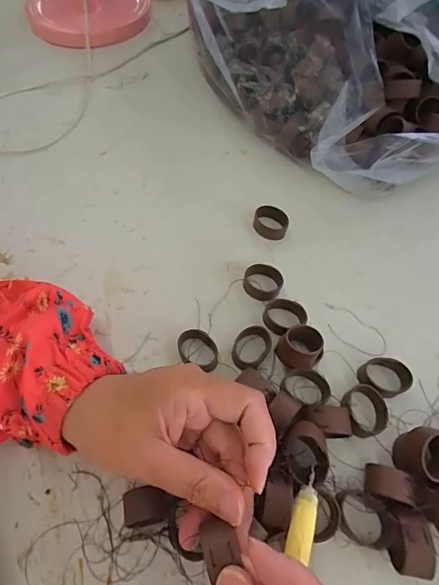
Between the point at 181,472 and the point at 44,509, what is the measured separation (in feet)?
0.427

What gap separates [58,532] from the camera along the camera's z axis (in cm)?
27.6

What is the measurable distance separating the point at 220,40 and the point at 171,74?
0.128m

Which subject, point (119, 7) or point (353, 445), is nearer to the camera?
point (353, 445)

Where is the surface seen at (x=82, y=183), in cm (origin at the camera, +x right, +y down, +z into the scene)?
(-15.6, -12.6, 40.4)

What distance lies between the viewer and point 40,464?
0.950ft

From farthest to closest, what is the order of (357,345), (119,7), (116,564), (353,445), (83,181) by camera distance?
1. (119,7)
2. (83,181)
3. (357,345)
4. (353,445)
5. (116,564)

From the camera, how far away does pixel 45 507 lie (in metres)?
0.280

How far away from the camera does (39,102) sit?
45.1 centimetres

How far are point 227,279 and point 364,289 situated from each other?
128mm

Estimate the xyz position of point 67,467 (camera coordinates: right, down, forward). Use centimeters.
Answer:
(-11.5, 12.5, 29.1)

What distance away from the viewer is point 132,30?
0.529m

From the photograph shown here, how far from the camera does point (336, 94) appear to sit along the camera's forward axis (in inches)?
15.42

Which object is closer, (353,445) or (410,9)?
(353,445)

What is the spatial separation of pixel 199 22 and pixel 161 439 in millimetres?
431

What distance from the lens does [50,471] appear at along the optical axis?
0.946 feet

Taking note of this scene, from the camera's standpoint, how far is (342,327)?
0.356 meters

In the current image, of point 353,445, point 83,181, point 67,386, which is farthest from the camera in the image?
point 83,181

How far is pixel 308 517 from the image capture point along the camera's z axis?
0.218 m

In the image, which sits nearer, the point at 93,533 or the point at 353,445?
the point at 93,533

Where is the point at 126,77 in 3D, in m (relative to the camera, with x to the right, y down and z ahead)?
(-0.132, -0.303, 0.487)

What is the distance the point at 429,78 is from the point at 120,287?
365 millimetres

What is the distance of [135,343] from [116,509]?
0.121 meters
